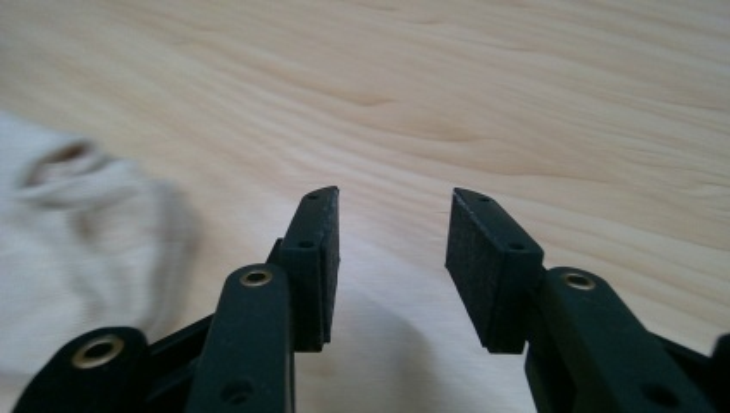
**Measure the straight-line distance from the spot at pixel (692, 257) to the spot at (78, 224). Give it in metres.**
0.233

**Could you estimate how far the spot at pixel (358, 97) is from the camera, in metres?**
0.200

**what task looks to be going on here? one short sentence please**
the gripper may be about to handle the pale cloth on the left, but the task isn't clear yet.

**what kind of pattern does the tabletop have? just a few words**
light wood grain

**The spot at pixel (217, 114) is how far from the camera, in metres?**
0.187

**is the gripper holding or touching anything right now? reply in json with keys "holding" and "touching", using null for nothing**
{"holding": null, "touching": null}

